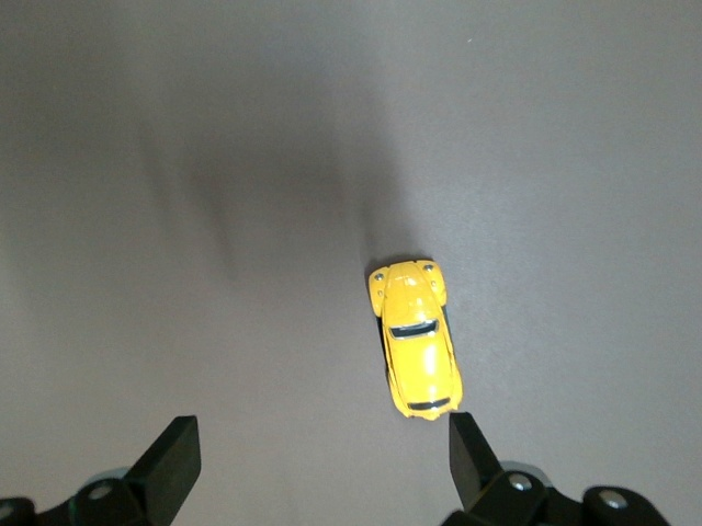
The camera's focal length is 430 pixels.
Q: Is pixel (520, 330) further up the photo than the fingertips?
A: yes
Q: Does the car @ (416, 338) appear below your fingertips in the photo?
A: no
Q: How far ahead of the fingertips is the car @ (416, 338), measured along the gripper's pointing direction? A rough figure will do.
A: about 9 cm
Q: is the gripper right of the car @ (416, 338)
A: no
